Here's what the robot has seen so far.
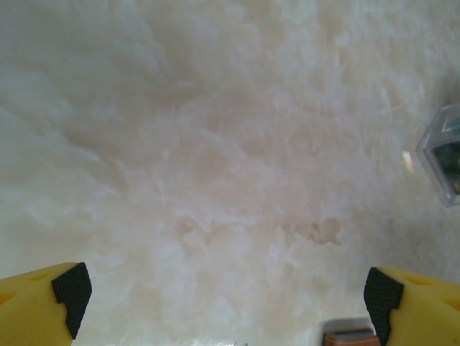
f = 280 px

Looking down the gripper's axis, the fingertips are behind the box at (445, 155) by 27.5 cm.
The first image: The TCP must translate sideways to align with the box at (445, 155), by 28.8 cm right.
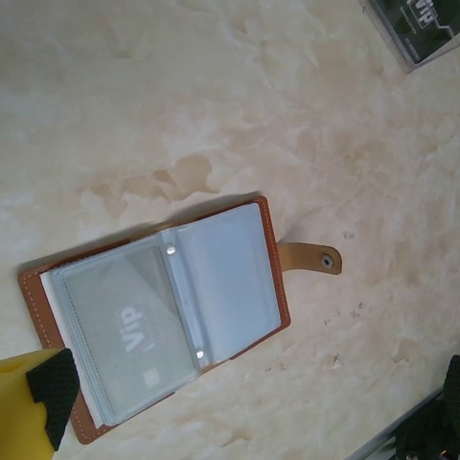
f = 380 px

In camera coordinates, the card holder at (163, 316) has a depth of 22.3 cm.
